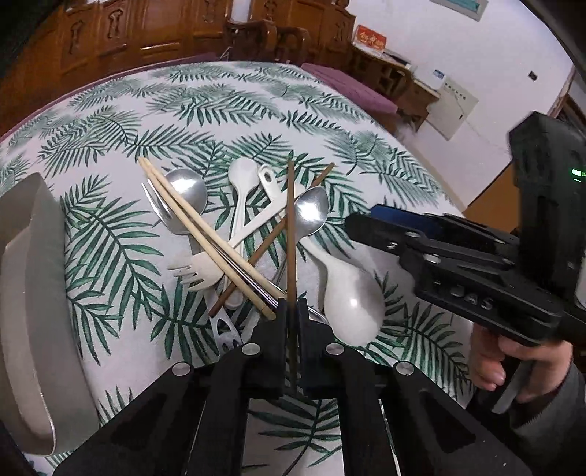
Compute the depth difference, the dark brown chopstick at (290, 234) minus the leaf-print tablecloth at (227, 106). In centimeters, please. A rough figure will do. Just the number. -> -11
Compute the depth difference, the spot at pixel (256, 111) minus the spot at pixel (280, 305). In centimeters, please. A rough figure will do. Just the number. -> 17
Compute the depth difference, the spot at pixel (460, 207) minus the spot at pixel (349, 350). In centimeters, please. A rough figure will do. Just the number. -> 128
